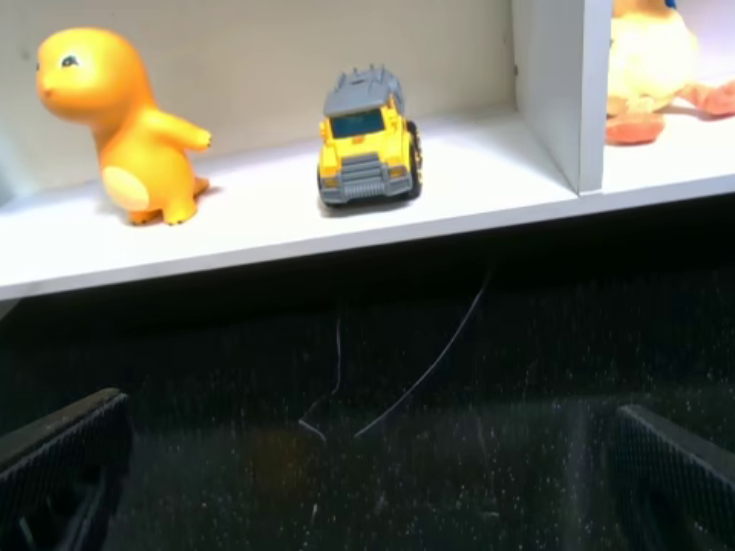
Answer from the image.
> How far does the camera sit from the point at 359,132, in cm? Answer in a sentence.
In this image, the depth of the point at 359,132 is roughly 30.1 cm.
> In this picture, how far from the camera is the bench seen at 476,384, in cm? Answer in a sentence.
The bench seen at 476,384 has a depth from the camera of 30.2 cm.
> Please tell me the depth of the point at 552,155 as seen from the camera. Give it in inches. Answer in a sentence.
In camera coordinates, the point at 552,155 has a depth of 13.0 in.
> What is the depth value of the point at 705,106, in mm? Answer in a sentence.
In camera coordinates, the point at 705,106 has a depth of 328 mm.
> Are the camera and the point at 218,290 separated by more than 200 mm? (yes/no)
yes
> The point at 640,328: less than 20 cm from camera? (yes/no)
no
